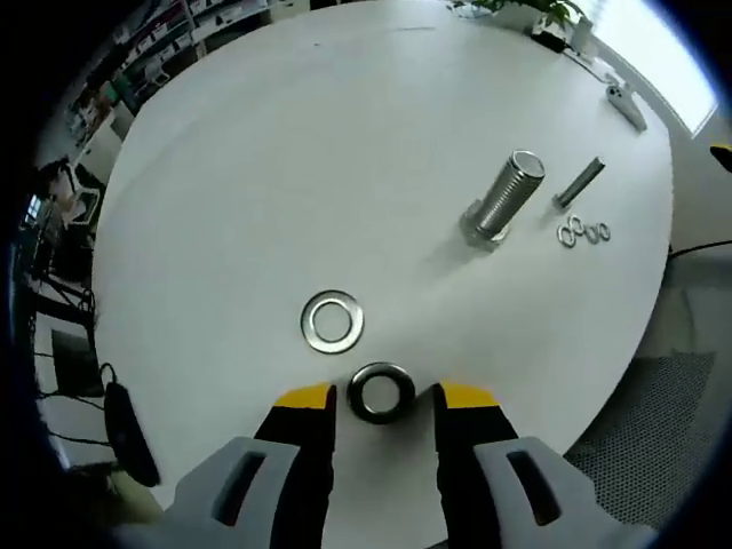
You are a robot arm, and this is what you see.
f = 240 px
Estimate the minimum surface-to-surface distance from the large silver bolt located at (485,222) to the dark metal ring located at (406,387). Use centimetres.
9cm
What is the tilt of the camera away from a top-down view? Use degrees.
17 degrees
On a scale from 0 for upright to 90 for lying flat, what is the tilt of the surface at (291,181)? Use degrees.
90 degrees
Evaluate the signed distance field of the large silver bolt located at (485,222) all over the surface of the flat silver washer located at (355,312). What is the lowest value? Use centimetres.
8cm
